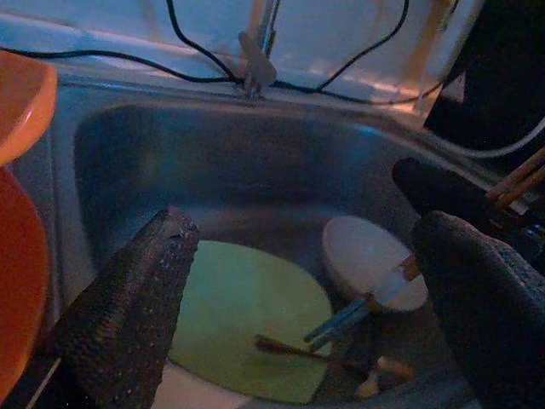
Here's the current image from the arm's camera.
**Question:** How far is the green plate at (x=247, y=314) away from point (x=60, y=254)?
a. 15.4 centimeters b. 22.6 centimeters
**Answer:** b.

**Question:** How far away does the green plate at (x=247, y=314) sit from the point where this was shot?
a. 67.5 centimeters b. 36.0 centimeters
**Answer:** b.

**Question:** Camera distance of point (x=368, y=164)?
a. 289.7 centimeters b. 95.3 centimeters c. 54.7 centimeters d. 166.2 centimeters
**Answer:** c.

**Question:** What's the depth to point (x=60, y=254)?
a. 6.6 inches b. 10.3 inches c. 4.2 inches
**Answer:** a.

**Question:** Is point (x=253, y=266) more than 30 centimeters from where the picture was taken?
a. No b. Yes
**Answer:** b.

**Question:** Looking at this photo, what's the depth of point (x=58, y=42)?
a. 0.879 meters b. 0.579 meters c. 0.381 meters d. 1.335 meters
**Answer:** c.

